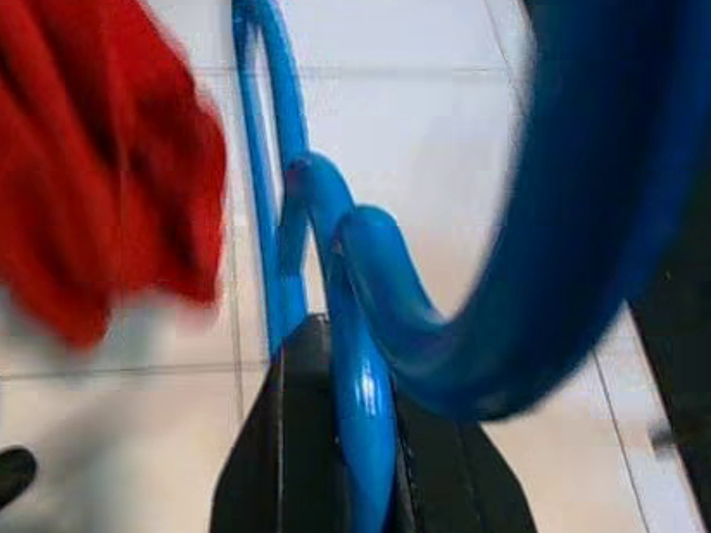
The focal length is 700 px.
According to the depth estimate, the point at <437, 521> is 2.7 inches from the camera.
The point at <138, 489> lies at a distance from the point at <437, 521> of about 35.8 inches.
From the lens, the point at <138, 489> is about 35.0 inches away.
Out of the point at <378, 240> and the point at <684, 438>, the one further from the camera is the point at <684, 438>.
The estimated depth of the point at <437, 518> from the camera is 2.7 inches.
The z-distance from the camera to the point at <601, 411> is 41.9 inches.
